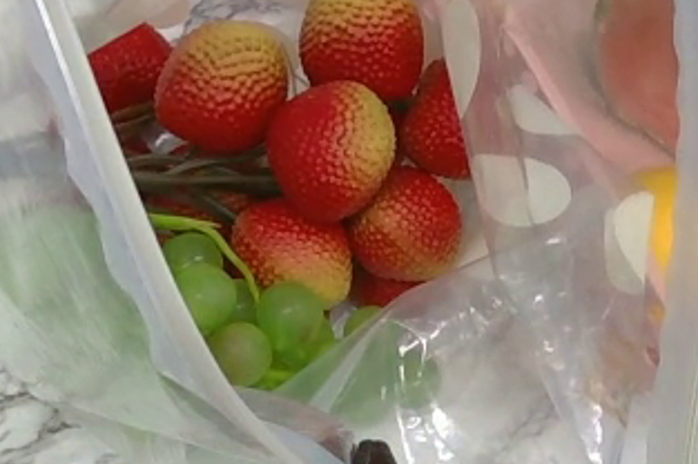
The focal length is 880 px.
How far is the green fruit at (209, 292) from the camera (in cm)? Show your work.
Real size ≈ 1.9 cm
Endpoints: (195, 264), (225, 324)
Size in pixels = √((225 − 195)² + (324 − 264)²) = 67 px
Distance from the camera = focal length × real size / size in pixels = 880 × 1.9 / 67 = 25.0 cm
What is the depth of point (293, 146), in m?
0.250
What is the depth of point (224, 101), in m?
0.251
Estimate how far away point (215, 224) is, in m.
0.264
